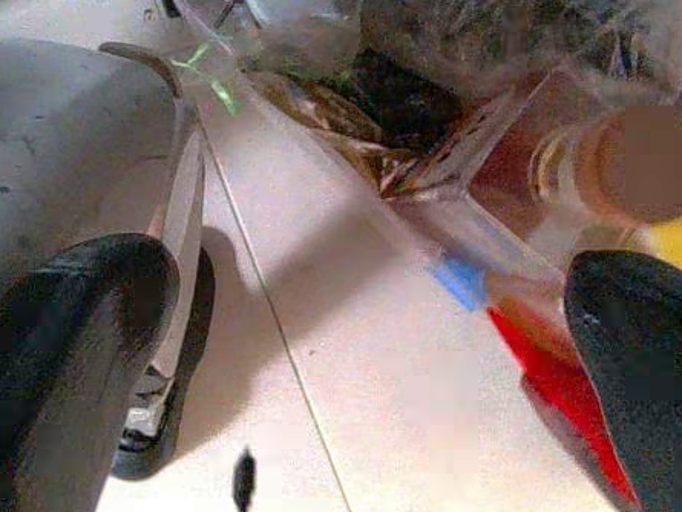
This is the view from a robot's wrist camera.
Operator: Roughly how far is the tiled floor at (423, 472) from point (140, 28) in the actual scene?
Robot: 48.6 centimetres
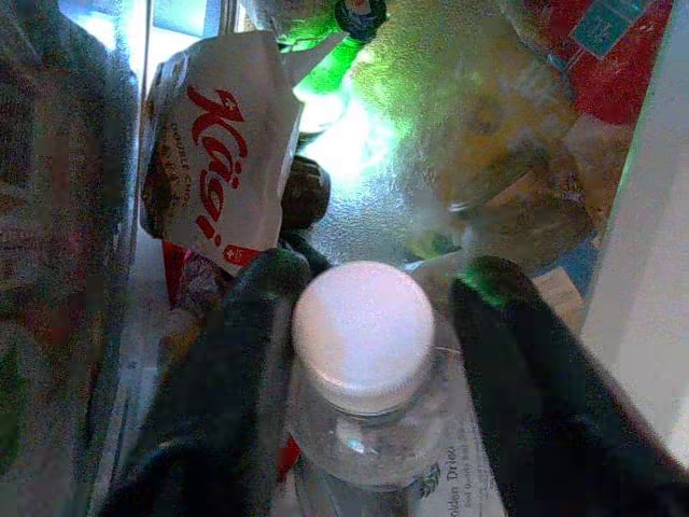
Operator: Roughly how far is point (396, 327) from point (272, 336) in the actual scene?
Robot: 2.5 centimetres
